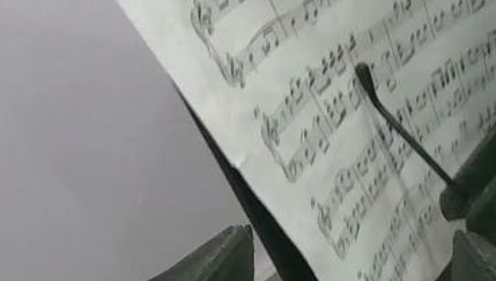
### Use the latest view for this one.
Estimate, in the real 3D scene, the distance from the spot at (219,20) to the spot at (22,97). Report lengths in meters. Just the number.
0.569

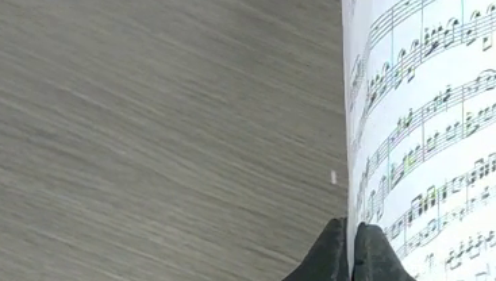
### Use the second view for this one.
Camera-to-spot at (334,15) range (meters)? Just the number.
0.311

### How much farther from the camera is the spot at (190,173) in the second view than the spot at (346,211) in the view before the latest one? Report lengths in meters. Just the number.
0.080

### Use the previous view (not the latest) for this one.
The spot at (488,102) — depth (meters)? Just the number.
0.287

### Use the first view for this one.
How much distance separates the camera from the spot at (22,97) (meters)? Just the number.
0.716

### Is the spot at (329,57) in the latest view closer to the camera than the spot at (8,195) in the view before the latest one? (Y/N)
Y.

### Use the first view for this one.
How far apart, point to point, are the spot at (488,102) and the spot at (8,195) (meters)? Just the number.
0.611

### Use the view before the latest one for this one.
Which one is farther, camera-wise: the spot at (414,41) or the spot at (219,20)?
spot at (414,41)

